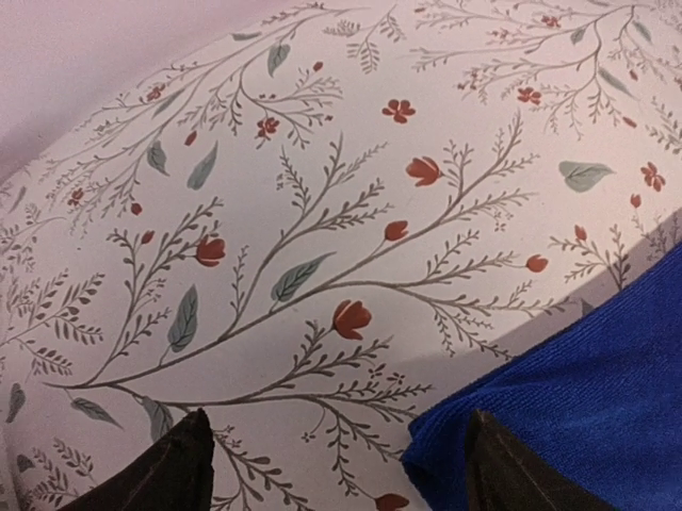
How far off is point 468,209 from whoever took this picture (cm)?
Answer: 14.9 cm.
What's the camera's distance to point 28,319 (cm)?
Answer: 17.3 cm.
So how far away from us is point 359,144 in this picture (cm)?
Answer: 17.2 cm.
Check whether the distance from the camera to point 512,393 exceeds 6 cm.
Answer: Yes.
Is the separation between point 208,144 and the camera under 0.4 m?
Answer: Yes.
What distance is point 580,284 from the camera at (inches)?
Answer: 5.0 in.
